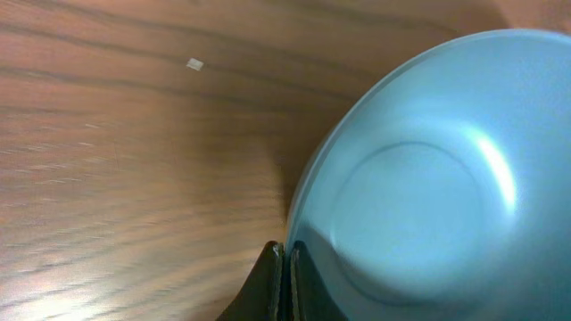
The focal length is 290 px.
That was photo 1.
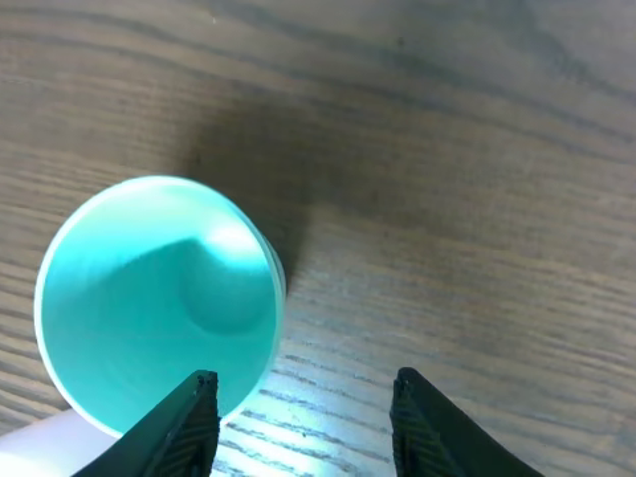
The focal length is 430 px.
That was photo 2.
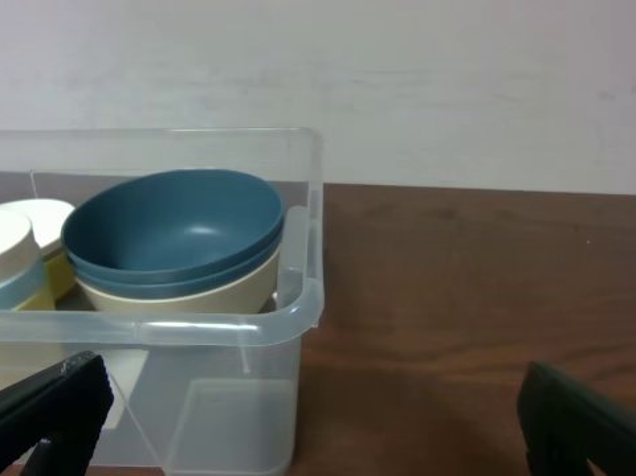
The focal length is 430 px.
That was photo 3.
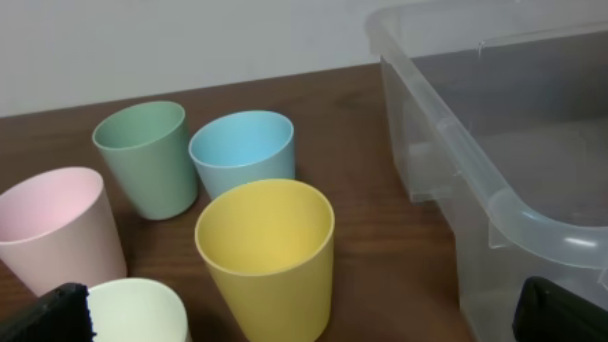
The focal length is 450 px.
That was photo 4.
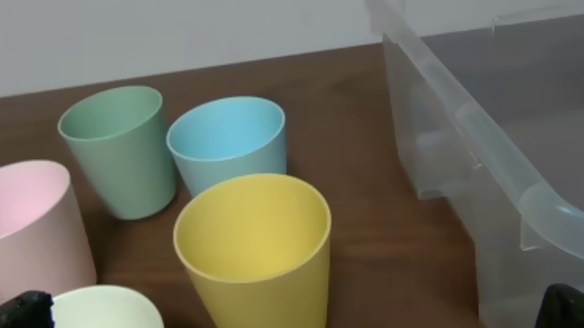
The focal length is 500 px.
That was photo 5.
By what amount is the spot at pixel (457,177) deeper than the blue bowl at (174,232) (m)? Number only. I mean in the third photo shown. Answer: 0.199
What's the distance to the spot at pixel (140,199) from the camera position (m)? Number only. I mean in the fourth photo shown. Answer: 0.372
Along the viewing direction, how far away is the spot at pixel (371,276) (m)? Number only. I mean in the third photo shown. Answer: 0.421
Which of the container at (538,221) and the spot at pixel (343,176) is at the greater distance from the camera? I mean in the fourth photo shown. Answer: spot at pixel (343,176)
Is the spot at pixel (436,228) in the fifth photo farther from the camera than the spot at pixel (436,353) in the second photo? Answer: yep
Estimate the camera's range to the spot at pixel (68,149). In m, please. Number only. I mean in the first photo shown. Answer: 0.116
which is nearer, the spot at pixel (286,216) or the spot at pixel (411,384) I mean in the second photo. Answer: spot at pixel (411,384)
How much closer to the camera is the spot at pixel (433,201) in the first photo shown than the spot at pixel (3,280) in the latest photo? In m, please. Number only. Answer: 0.139
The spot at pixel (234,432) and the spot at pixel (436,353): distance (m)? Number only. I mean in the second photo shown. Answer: 0.105
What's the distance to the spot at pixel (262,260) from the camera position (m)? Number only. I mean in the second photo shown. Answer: 0.206
